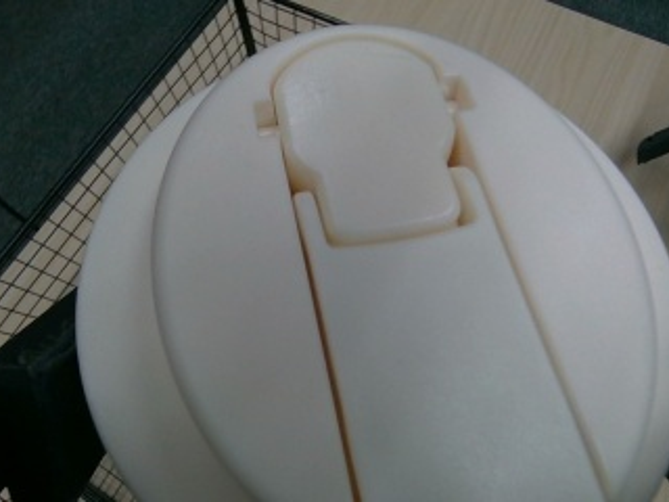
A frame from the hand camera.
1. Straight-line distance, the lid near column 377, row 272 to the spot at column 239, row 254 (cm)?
1.9cm
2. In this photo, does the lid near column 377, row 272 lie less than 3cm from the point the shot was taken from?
no
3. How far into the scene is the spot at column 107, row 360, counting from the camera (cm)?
6.6cm
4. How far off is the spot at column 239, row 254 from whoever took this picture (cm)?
6.2cm
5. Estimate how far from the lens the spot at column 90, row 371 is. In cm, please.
6.6cm
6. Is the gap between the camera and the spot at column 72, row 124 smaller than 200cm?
yes
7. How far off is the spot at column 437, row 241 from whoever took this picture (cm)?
6.3cm
